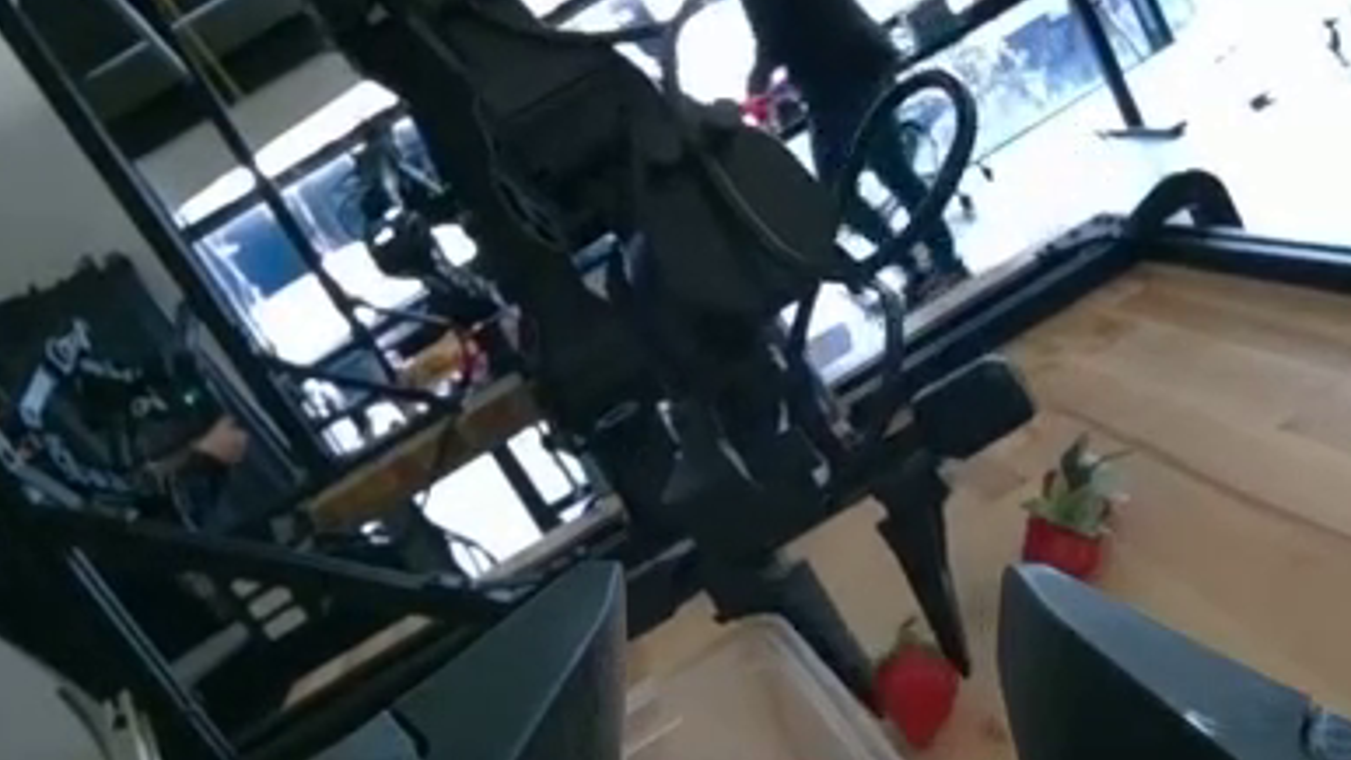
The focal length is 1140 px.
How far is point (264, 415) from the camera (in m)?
1.966
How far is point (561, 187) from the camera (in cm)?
43.3
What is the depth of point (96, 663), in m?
0.737
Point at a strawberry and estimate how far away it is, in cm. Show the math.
Position in the image: (922, 681)
Edges: (882, 661), (948, 718)
Apparent size = sqrt((948 - 882)^2 + (718 - 661)^2) = 87 px
Real size ≈ 3.2 cm
Depth = focal length * real size / apparent size = 1140 * 3.2 / 87 = 41.9 cm
